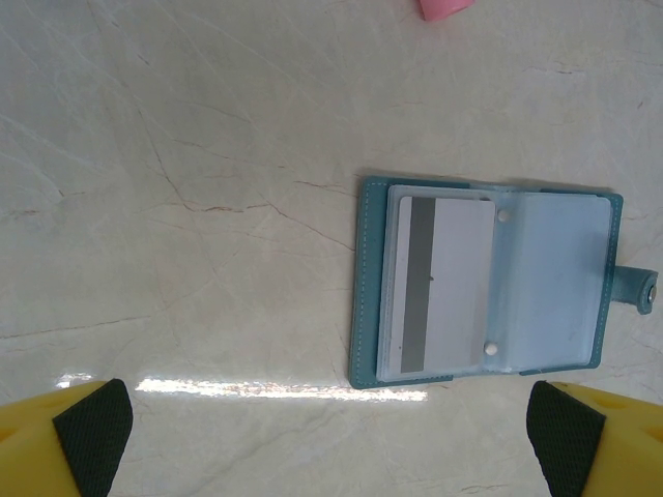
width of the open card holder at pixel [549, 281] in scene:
10 centimeters
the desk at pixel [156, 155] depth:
17 centimeters
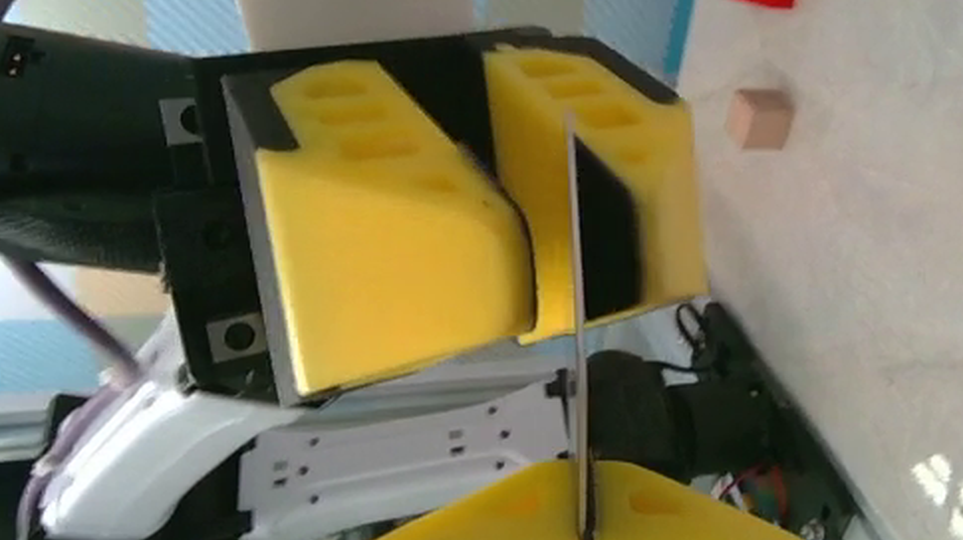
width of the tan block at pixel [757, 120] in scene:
4 centimeters
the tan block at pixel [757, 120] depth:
50 centimeters
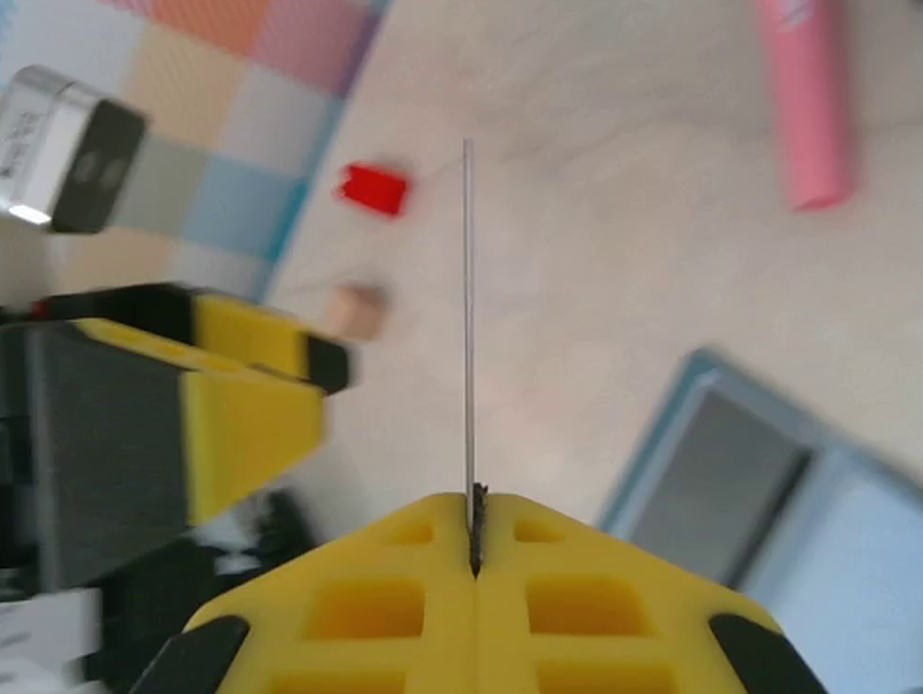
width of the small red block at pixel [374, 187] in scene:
4 centimeters
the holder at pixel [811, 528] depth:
27 centimeters
